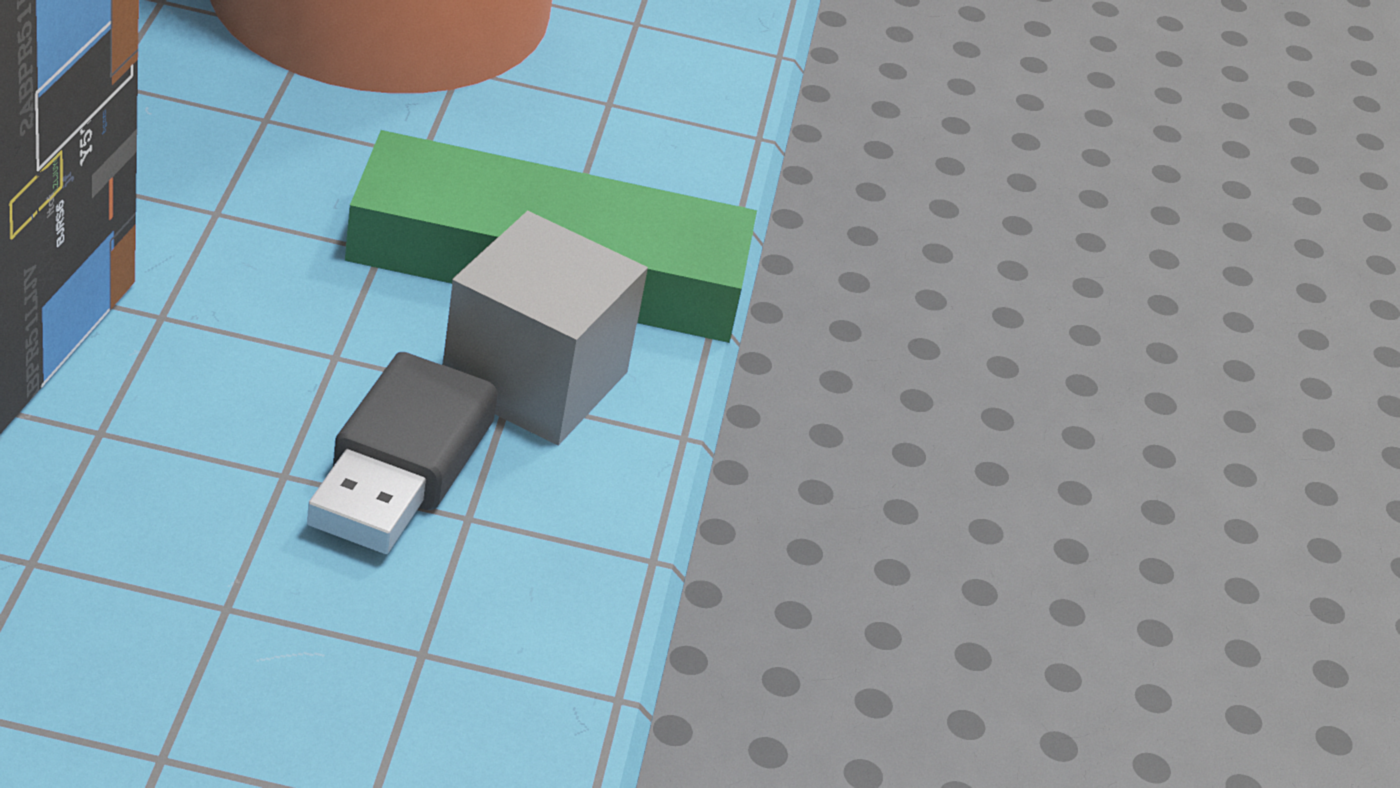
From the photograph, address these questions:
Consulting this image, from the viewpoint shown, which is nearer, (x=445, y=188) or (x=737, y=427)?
(x=445, y=188)

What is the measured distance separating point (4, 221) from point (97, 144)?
0.078ft

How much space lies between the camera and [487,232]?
14.53 inches

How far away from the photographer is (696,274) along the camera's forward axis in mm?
370

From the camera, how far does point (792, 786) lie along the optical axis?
1.401 m

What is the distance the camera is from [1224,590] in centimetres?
158.1

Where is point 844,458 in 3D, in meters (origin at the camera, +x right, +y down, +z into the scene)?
(0.095, 0.043, 1.616)

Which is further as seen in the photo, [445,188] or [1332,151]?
[1332,151]

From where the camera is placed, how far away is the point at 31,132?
31.3 centimetres

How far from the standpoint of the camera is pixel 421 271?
0.375 m

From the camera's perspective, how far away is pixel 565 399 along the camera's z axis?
347 mm

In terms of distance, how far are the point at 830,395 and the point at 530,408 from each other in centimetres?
131.5

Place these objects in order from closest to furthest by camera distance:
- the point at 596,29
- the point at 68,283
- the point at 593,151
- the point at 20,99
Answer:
1. the point at 20,99
2. the point at 68,283
3. the point at 593,151
4. the point at 596,29

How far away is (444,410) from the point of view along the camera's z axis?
342mm

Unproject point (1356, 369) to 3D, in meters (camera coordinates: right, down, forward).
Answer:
(0.476, -0.018, 1.778)

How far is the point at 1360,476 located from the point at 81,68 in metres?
1.472

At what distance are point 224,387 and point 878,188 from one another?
151.9 centimetres

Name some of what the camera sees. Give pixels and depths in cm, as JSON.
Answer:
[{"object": "plug", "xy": [401, 450], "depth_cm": 33.4}]
